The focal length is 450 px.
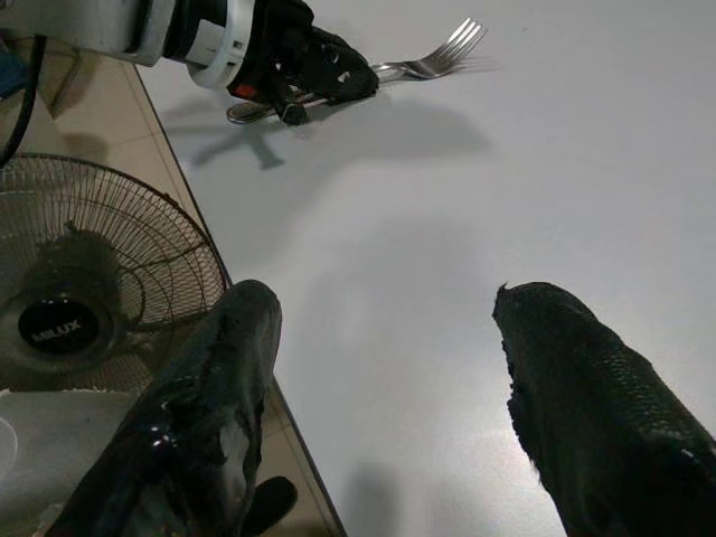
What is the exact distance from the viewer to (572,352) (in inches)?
2.79

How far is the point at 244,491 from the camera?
0.072 meters

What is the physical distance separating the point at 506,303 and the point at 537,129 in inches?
11.42

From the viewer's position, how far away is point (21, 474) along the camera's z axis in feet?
1.060

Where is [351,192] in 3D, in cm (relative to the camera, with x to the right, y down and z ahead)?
(-0.6, -5.2, 32.9)

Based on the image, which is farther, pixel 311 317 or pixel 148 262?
pixel 148 262

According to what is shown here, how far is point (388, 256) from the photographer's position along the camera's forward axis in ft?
0.964

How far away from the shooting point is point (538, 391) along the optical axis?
8.0 cm

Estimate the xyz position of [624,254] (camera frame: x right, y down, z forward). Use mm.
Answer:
(159, -6, 272)

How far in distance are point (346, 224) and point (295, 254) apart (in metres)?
0.042

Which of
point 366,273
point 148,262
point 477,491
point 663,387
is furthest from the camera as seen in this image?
point 148,262

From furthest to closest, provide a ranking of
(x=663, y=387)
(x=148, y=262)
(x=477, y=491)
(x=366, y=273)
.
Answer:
(x=148, y=262)
(x=366, y=273)
(x=477, y=491)
(x=663, y=387)

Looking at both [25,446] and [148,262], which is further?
[148,262]

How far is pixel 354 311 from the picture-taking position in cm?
27.3

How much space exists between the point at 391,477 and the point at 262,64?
0.256m

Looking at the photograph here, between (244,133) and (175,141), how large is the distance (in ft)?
0.183

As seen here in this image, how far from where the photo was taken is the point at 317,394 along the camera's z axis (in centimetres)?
24.5

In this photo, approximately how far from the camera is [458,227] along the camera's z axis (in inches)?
11.85

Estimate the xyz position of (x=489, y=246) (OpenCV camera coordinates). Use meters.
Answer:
(0.082, -0.011, 0.288)

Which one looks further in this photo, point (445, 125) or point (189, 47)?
point (445, 125)

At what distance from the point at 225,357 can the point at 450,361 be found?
19.6cm

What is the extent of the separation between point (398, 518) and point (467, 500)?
0.032 m

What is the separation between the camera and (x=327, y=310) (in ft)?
0.900
